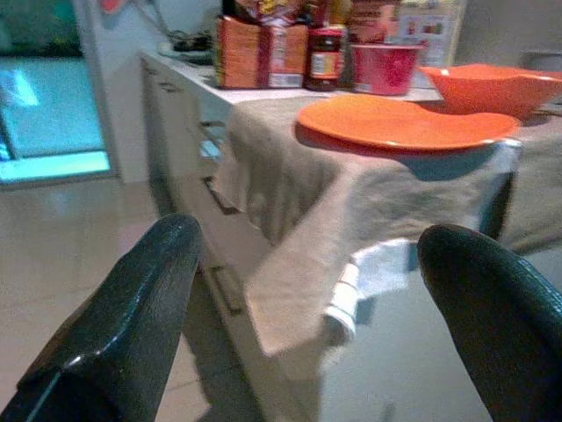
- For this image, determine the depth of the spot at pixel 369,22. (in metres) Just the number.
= 0.650
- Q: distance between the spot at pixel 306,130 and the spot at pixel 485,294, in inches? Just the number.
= 13.0
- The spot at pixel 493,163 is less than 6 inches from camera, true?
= no
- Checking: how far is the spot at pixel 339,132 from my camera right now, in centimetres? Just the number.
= 33.1
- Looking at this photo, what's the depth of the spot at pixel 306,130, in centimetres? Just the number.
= 38.7
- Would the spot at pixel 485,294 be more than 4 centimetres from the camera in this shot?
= yes
